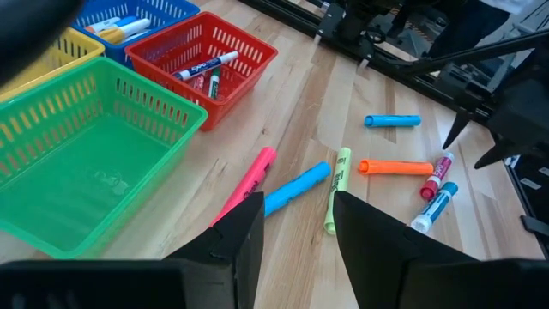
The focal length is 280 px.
### gripper axis vs the pink marker near x=254, y=176: inside 50 millimeters?
No

### Which way should you move, and how far in each direction, so you point directly at the green marker near x=214, y=80?
Left by 89 millimeters / up by 27 millimeters

### Which side of the fingers is the blue marker near x=313, y=176 on, and how far over?
Right by 30 millimeters

### What lateral offset do the fingertips have to make up to be aligned with the orange marker near x=372, y=166?
Right by 111 millimeters

### how much further does the gripper need to advance to be level with the green marker near x=214, y=80
265 millimeters

